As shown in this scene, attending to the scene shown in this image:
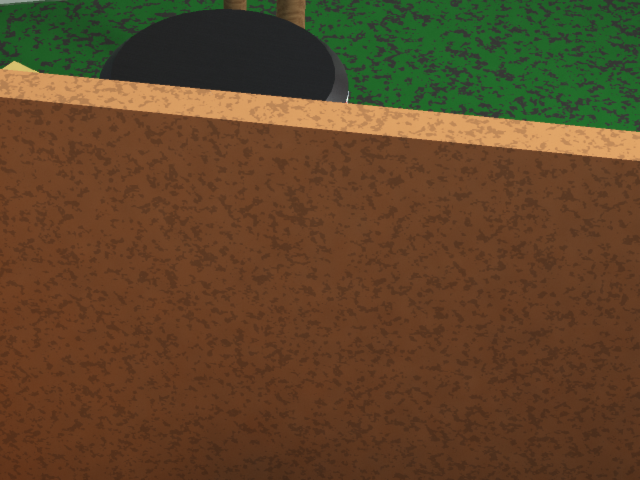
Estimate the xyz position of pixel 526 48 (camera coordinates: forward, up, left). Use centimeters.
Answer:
(237.8, 25.3, -27.2)

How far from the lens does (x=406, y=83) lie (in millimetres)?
2314

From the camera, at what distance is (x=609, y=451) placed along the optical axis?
469 millimetres

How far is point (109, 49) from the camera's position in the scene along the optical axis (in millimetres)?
2356

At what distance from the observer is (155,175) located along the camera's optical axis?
0.429m

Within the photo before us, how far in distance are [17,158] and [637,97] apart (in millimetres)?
1937

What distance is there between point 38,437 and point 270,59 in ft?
0.430

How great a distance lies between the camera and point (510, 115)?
7.438 ft

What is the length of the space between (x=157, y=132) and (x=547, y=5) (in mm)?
2086

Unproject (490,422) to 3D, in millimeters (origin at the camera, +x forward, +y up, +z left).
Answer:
(468, -47, -44)

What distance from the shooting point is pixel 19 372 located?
48.0 cm

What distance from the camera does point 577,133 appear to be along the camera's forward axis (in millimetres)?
414

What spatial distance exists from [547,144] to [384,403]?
9.4 centimetres

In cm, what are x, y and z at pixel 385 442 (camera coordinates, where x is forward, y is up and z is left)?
(47.9, -5.4, -1.7)

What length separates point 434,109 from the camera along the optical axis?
2.273 meters

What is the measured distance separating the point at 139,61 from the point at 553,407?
0.165 m

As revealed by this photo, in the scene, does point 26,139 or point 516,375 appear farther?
point 516,375

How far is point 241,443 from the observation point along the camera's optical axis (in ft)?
1.597

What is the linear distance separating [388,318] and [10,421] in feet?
0.378

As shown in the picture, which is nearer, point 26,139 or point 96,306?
point 26,139

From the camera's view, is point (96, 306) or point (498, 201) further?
point (96, 306)
